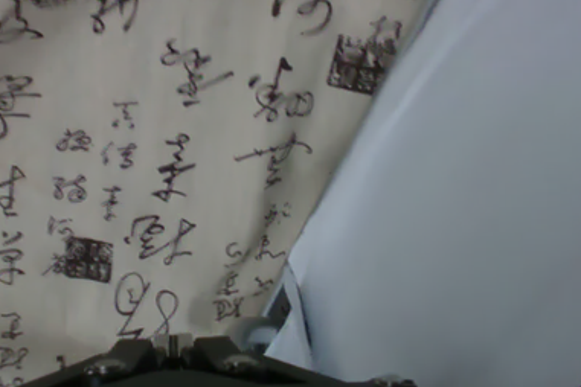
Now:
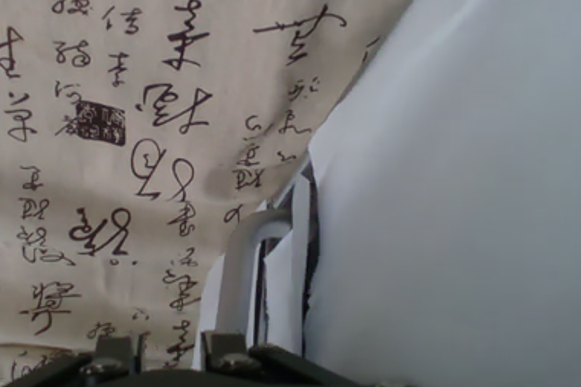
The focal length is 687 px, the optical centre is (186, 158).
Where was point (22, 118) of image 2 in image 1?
[11, 258]
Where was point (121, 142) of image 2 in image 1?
[106, 278]
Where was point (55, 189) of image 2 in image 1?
[35, 337]
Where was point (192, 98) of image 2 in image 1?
[177, 229]
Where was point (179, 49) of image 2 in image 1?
[167, 181]
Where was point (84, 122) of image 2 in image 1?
[72, 259]
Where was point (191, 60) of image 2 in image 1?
[178, 191]
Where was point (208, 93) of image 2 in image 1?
[191, 223]
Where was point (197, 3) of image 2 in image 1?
[185, 137]
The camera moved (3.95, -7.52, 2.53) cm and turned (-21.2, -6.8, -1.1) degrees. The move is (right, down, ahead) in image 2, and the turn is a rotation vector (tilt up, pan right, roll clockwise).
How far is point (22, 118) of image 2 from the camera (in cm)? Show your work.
In image 1: (11, 258)
Lens distortion: small
With the camera's turn undone = (11, 258) rotated by (21.2, 6.8, 1.1) degrees = (95, -2)
Shift in y = -2 - 118 = -120 px
Pixels from centre = -2 - 158 = -160 px
Depth = (focal length × move down - pixels from centre × move ahead) / shift = (687 × (-7.52) - (-160) × 2.53) / (-120) = (-5166.24 - (-404.8)) / (-120) = -4761.44 / (-120) = 39.7 cm
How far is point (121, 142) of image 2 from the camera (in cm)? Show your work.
In image 1: (106, 278)
Lens distortion: small
With the camera's turn undone = (106, 278) rotated by (21.2, 6.8, 1.1) degrees = (189, 20)
Shift in y = 20 - 142 = -122 px
Pixels from centre = 20 - 158 = -138 px
Depth = (focal length × move down - pixels from centre × move ahead) / shift = (687 × (-7.52) - (-138) × 2.53) / (-122) = (-5166.24 - (-349.14)) / (-122) = -4817.1 / (-122) = 39.5 cm
